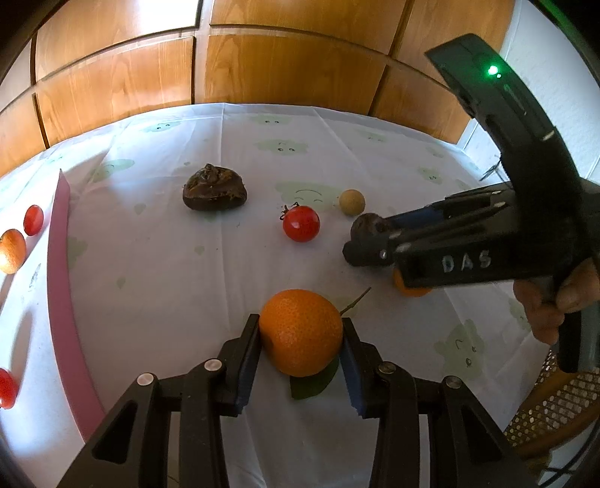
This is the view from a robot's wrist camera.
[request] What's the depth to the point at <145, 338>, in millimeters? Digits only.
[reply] 102
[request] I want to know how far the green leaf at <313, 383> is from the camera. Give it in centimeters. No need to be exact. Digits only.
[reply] 11
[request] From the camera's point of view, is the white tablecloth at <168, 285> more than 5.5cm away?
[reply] Yep.
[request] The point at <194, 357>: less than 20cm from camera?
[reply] Yep.
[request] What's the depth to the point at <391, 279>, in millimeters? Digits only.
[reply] 164
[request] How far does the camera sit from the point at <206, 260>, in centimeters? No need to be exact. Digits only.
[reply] 14
